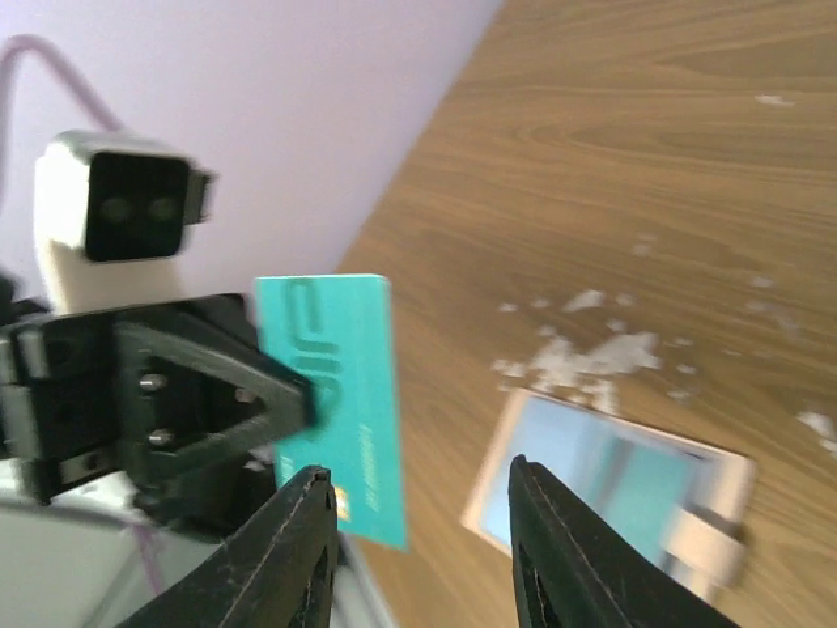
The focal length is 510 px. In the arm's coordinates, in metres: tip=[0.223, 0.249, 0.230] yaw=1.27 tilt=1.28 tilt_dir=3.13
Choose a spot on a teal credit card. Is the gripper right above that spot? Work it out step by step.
Teal credit card: pixel (327, 326)
Where the gripper would land: below the picture
Offset right in the picture ≈ -0.044 m
Offset up in the picture ≈ 0.067 m
Picture right, in the arm's axes = (cos(yaw), sin(yaw)) = (cos(1.27), sin(1.27)) = (0.296, 0.955)
Picture up, in the arm's axes = (-sin(yaw), cos(yaw)) = (-0.955, 0.296)
Move = offset right × picture right + offset up × picture up = -0.044 × (0.296, 0.955) + 0.067 × (-0.955, 0.296) = (-0.077, -0.022) m
Goal = tip + move = (0.223, 0.249) + (-0.077, -0.022) = (0.146, 0.227) m
Length of the move = √((-0.077)² + (-0.022)²) = 0.080 m
Lined up (within 0.02 m)? 0.080 ≥ 0.02, so no
